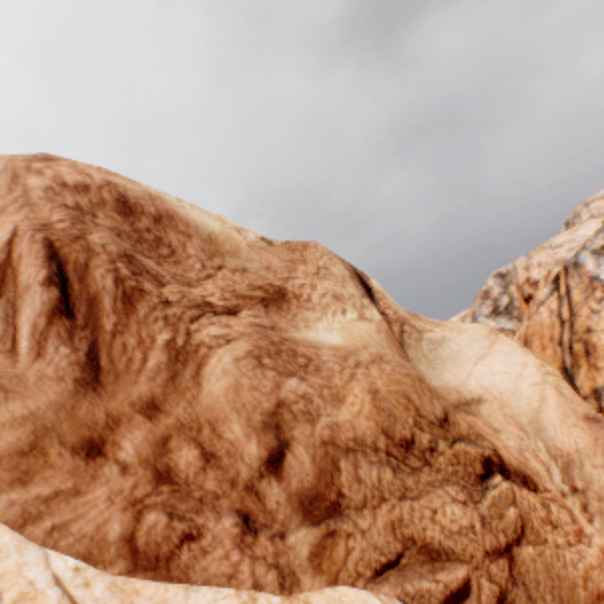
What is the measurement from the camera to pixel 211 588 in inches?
302

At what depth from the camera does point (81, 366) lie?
8332mm

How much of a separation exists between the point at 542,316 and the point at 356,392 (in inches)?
1181

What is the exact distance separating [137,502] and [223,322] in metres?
3.22

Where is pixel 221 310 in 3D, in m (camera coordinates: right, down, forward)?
(-1.30, 0.17, 10.41)

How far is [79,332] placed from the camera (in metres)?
8.56

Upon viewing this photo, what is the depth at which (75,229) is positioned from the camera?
959cm

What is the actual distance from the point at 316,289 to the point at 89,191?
439 centimetres

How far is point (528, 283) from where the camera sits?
43.4 metres

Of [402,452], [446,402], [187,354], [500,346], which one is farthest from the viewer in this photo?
[500,346]

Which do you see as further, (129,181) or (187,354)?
(129,181)

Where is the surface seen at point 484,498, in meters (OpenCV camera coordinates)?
(2.96, 3.22, 10.18)

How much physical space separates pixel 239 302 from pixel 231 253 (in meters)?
1.36

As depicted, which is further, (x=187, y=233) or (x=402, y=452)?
(x=187, y=233)

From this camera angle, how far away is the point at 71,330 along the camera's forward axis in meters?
8.51

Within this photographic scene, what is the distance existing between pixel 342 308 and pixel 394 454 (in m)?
3.24

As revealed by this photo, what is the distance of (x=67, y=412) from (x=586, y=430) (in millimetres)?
10062

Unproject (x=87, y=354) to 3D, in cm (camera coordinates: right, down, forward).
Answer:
(-285, 72, 847)

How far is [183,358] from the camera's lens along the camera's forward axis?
29.7 feet

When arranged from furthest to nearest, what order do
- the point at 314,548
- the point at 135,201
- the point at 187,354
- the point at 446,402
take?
the point at 446,402, the point at 135,201, the point at 187,354, the point at 314,548

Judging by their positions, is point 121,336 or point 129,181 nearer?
point 121,336

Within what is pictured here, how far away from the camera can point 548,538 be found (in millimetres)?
10501

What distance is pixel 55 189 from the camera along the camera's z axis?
33.9ft
